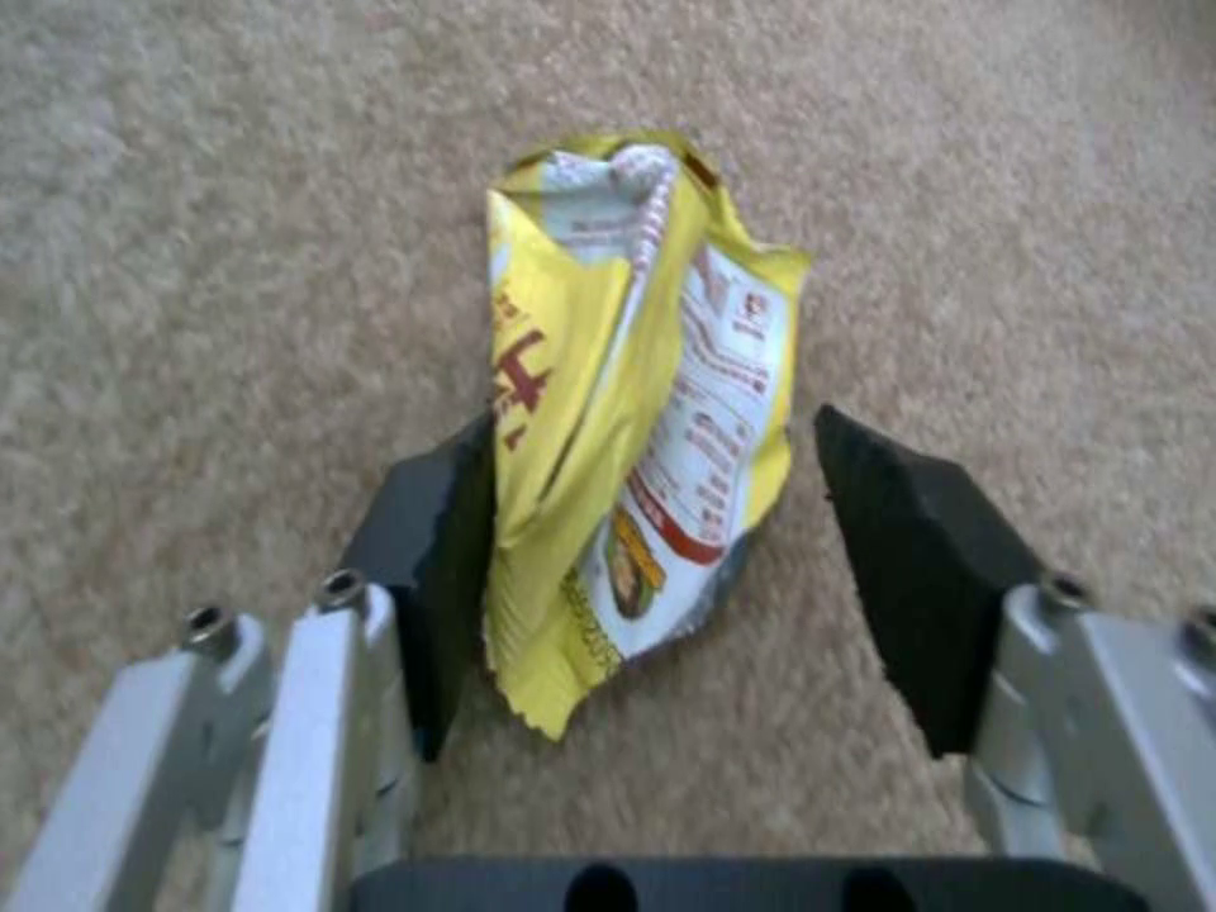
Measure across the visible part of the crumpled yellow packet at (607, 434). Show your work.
Real size ≈ 6.2 cm
Edges: (494, 433), (788, 437)
Apparent size = √((788 − 494)² + (437 − 433)²) = 294 px
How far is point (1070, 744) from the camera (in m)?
0.067
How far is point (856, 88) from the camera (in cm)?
23.1
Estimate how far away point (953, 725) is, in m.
0.085
